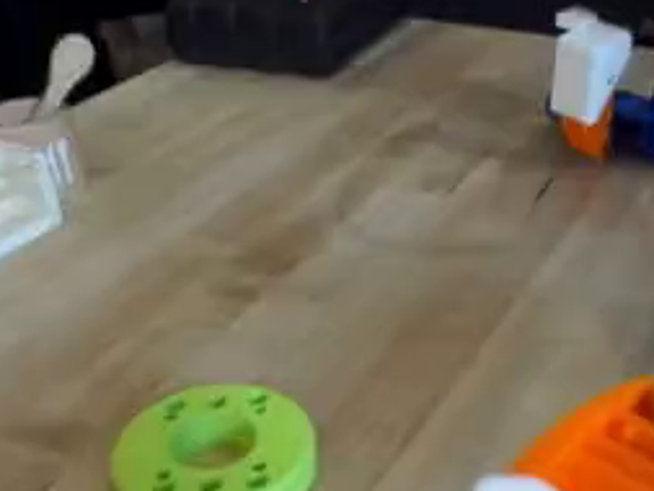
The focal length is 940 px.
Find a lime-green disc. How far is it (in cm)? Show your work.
Pixel: (215, 450)
Edges: (112, 462), (316, 462)
Size in pixels = 316 - 112 = 204 px
True size ~ 8.8 cm
Depth = focal length * true size / size in pixels = 940 * 8.8 / 204 = 40.5 cm
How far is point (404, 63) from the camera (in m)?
0.883
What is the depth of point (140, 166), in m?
0.696
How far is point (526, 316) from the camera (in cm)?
53.3
